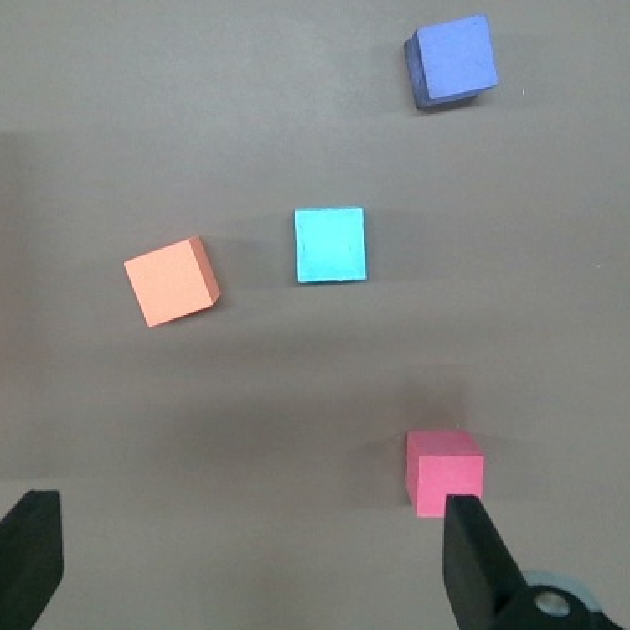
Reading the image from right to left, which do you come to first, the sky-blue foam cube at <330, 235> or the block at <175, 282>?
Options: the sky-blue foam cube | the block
the sky-blue foam cube

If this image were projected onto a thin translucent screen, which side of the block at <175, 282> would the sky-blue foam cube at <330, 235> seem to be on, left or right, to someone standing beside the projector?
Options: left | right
right

